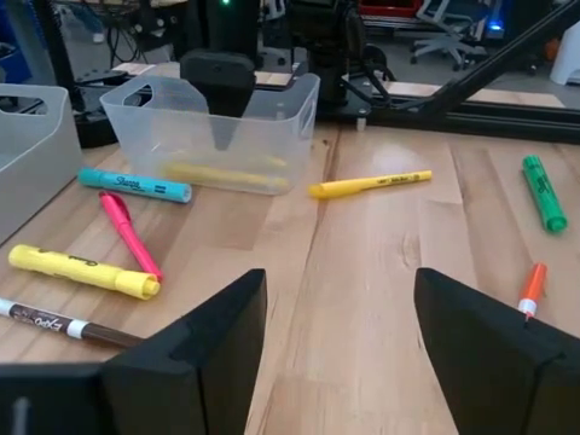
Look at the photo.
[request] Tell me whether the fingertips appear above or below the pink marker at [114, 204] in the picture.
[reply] Below
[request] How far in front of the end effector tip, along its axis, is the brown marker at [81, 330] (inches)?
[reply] 4.5
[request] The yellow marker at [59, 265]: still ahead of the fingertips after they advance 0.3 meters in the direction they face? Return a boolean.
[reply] False
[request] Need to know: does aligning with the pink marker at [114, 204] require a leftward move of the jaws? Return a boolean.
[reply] True
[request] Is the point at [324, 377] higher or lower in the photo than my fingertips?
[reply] Lower
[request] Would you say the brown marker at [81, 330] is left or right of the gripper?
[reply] left
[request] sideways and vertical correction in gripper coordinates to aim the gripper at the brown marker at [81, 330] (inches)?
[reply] left: 6.2, then down: 3.8
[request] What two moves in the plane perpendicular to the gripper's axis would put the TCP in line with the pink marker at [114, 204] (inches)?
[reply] left: 7.4, then down: 2.0
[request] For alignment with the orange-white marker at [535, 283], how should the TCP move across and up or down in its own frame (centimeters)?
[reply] right: 15.9, then down: 8.8
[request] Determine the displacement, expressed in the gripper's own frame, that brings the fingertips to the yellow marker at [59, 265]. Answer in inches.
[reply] left: 7.7, then down: 2.9, then forward: 6.4
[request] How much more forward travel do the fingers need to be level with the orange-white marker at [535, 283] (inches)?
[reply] 6.4
